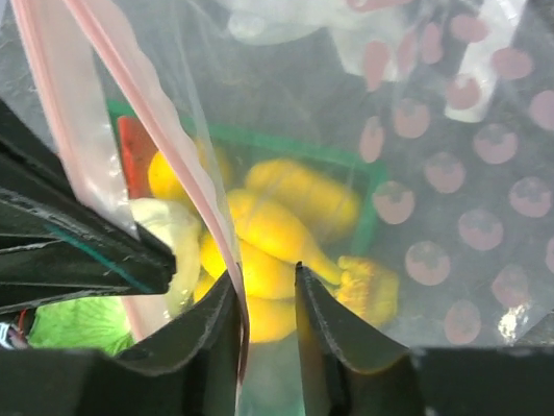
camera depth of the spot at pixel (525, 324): 30.1 centimeters
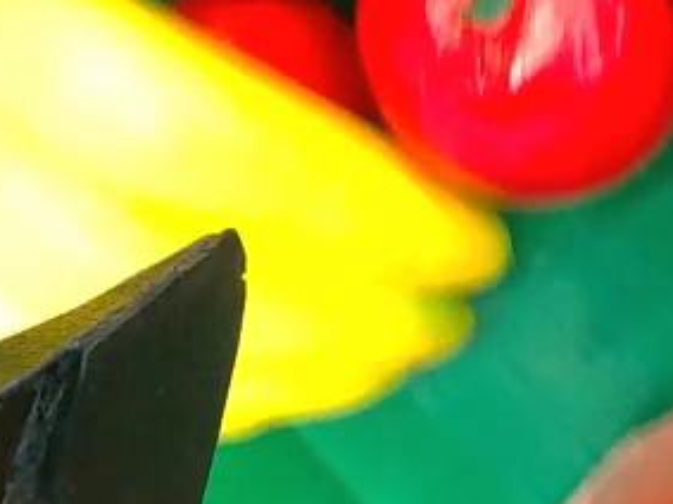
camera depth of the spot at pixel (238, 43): 23.3 centimeters
